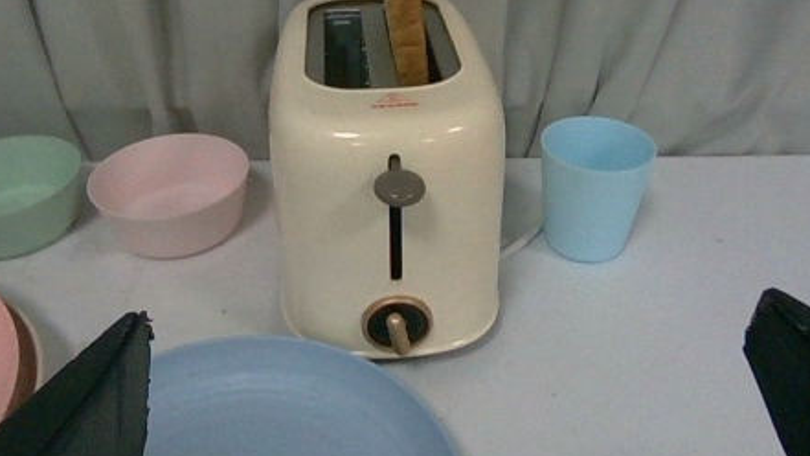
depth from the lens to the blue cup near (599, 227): 48.8 cm
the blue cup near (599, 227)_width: 6.3 cm
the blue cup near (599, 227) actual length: 10.1 cm
